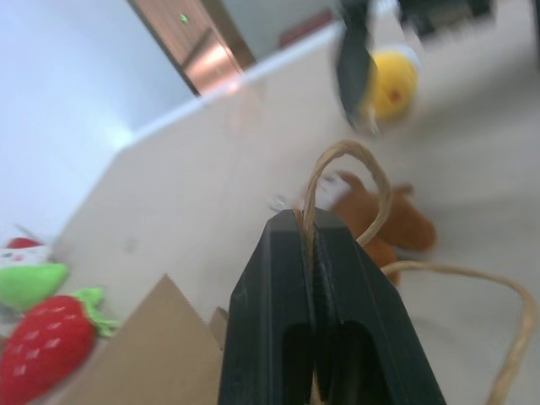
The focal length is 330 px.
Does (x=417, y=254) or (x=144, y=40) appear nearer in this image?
(x=417, y=254)

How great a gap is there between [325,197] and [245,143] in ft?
0.891

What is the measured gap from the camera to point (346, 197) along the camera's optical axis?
0.206m

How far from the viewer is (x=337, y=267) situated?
0.066m

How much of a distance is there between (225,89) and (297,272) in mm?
754

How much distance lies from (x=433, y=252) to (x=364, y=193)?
0.056m

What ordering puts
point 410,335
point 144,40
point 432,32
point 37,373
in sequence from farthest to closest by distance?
point 144,40 > point 37,373 > point 432,32 > point 410,335

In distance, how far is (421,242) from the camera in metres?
0.202

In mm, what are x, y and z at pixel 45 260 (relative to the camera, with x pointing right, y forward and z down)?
(-309, 452, 77)

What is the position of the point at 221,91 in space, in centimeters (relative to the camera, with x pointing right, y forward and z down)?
(-11.1, 75.8, -25.7)

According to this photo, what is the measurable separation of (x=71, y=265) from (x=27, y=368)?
244 mm

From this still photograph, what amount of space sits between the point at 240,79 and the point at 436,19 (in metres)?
0.616

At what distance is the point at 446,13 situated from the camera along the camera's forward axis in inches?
7.10

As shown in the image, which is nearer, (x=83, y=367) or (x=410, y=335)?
(x=410, y=335)

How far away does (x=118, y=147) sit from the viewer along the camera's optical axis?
0.779 meters

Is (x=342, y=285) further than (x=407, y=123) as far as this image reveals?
No

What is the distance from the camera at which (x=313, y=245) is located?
7.6 cm

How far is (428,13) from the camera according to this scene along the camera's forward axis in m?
0.183

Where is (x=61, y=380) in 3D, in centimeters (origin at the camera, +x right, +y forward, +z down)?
(-18.2, 28.5, 15.3)

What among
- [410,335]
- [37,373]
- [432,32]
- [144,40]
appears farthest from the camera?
[144,40]

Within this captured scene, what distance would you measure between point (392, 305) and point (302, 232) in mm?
27

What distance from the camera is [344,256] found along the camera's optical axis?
0.068 meters

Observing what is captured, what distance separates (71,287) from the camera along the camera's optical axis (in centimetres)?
43.5
